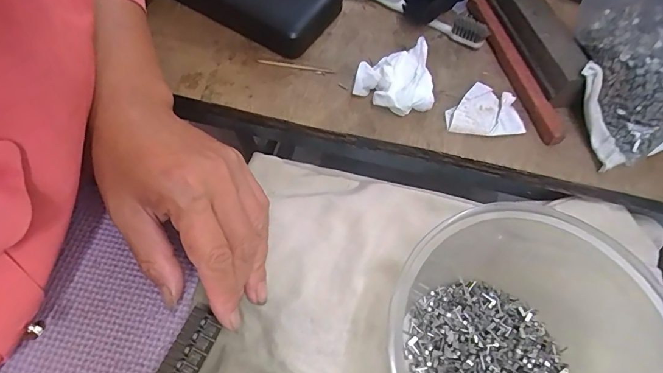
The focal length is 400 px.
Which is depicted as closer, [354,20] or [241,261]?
[241,261]

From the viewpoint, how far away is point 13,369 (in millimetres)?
221

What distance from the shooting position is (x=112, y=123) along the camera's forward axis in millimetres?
215

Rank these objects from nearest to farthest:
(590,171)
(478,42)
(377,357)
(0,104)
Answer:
(0,104) < (377,357) < (590,171) < (478,42)

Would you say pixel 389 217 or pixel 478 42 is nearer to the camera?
pixel 389 217

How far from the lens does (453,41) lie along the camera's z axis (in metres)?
0.320

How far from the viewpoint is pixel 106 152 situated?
0.700 feet

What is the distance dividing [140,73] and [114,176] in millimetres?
78

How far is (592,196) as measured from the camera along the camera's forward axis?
0.274 meters

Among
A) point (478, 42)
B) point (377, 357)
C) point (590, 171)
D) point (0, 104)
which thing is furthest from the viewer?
point (478, 42)

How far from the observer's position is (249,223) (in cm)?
22.4

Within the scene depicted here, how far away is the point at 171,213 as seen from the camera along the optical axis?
7.71 inches

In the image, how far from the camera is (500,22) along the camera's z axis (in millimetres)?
315

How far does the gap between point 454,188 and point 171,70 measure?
0.736ft

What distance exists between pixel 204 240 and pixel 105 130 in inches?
3.26

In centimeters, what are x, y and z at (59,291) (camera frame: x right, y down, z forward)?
(-16.4, 6.3, 24.1)

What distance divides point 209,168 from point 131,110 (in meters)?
0.061

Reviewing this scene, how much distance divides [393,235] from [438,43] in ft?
0.541

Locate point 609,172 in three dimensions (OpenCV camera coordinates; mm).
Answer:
(183, -9, 265)

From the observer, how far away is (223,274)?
0.205m

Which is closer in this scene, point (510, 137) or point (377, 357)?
point (377, 357)

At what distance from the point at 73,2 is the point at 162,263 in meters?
0.141

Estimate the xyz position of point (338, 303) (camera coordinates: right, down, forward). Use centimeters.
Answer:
(0.4, 7.1, 24.5)
